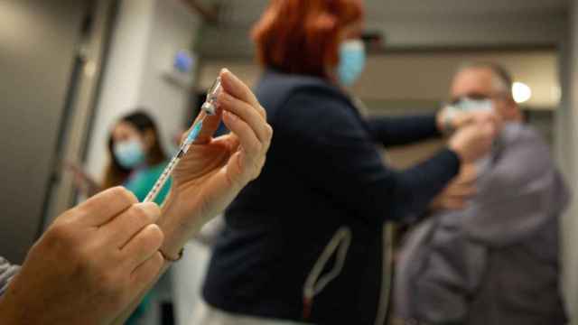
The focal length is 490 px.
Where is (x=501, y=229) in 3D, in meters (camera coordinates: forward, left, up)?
(1.21, -0.53, -0.17)

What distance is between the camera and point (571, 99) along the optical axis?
1.96 metres

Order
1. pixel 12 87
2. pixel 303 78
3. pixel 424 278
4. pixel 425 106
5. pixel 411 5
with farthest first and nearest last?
1. pixel 425 106
2. pixel 411 5
3. pixel 424 278
4. pixel 303 78
5. pixel 12 87

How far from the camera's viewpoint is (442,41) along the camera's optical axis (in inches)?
89.2

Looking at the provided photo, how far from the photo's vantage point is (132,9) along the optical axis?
408 millimetres

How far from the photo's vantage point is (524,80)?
7.11 feet

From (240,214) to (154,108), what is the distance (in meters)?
0.20

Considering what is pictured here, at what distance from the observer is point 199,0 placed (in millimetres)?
605

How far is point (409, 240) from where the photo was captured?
1.35 metres

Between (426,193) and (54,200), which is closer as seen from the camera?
(54,200)

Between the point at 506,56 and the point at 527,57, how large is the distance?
0.10 m

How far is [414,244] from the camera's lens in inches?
51.5

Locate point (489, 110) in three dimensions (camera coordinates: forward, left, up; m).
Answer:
(0.93, -0.38, 0.10)

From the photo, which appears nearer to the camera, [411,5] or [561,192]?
[561,192]

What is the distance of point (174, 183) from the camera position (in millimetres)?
349

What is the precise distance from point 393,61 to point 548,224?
1.32 m

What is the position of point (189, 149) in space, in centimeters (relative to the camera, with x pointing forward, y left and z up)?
(34, 7, 1)

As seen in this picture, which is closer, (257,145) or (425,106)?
(257,145)

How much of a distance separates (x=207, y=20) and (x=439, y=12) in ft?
5.77

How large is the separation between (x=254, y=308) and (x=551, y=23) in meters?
2.09

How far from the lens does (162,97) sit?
66cm

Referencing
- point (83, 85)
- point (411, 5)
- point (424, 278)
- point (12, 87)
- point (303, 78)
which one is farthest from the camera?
point (411, 5)

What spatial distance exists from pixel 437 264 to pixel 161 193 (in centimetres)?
104
